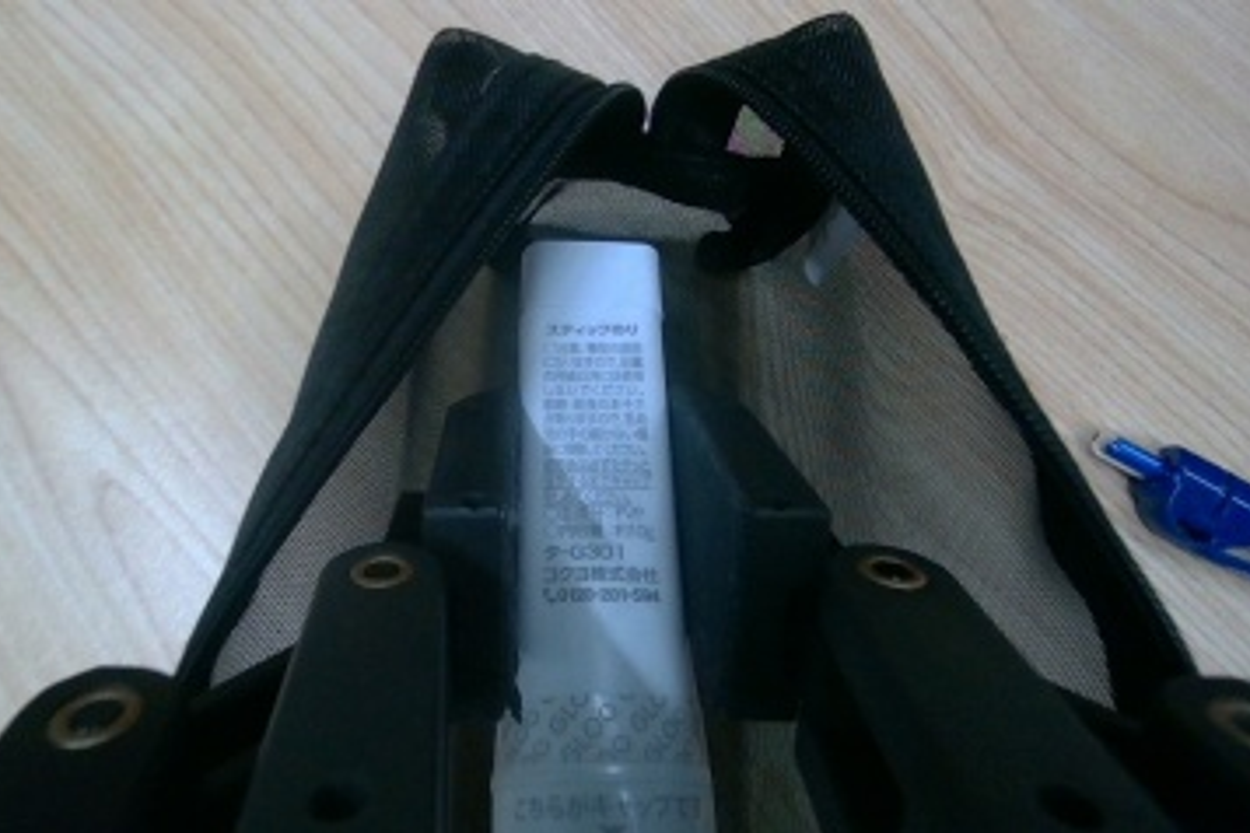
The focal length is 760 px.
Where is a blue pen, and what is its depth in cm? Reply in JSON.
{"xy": [1195, 498], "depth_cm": 13.9}
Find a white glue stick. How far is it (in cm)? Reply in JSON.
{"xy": [603, 761], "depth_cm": 8.2}
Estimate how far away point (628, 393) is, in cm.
10.1
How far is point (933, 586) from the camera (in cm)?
6.8
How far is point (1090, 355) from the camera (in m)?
0.155
